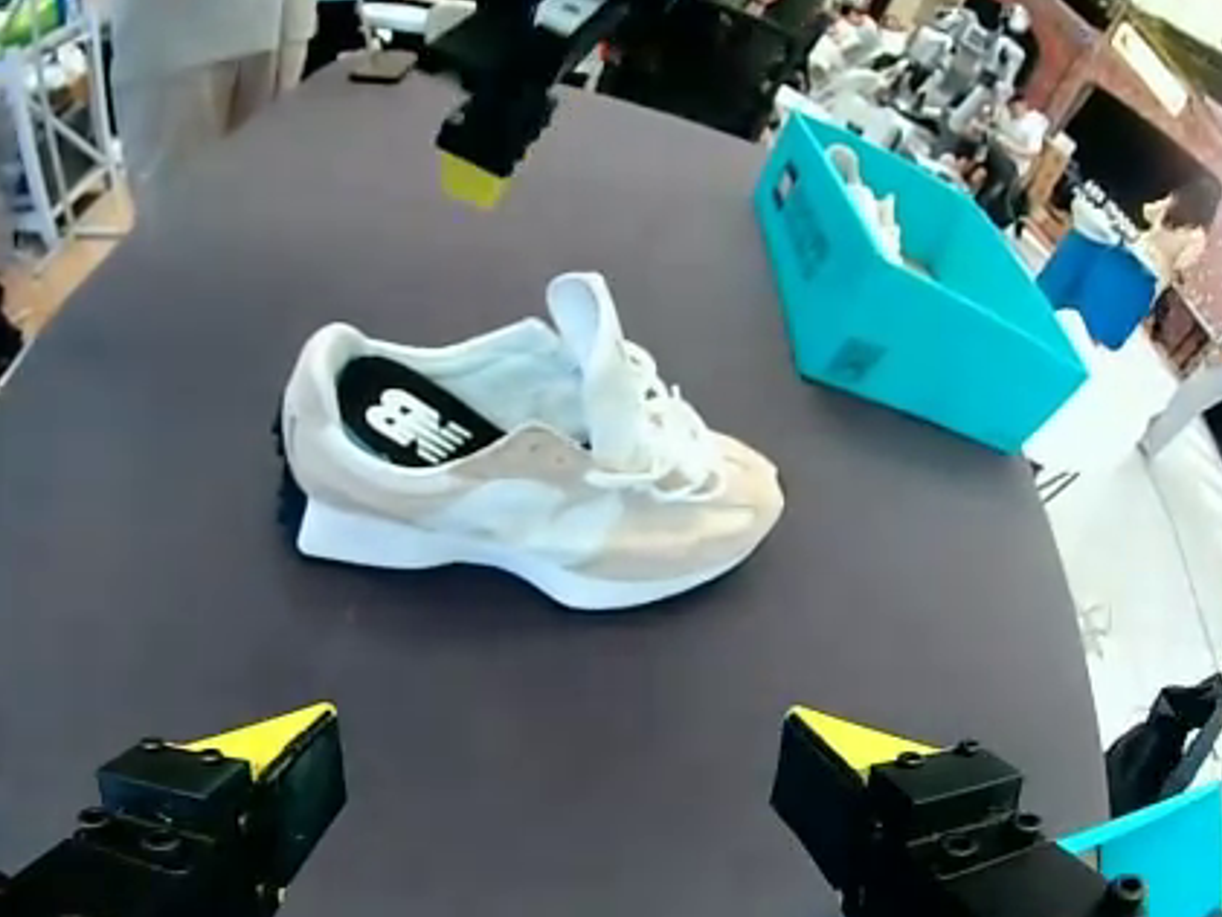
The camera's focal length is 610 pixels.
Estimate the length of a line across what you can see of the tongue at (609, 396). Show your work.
Physical size ≈ 9.0 cm
Endpoints: (573, 274), (631, 466)
Apparent size = √((631 - 573)² + (466 - 274)²) = 201 px
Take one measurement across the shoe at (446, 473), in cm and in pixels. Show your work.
Physical size ≈ 21.5 cm
Endpoints: (304, 504), (701, 418)
Apparent size = √((701 - 304)² + (504 - 418)²) = 406 px
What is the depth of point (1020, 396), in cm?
47.5
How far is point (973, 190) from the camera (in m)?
3.659
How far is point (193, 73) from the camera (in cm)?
66.7
